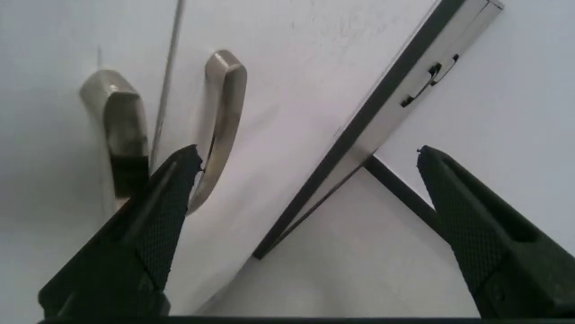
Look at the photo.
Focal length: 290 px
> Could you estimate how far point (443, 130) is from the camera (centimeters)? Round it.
~101 cm
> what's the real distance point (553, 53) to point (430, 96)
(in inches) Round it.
~13 in
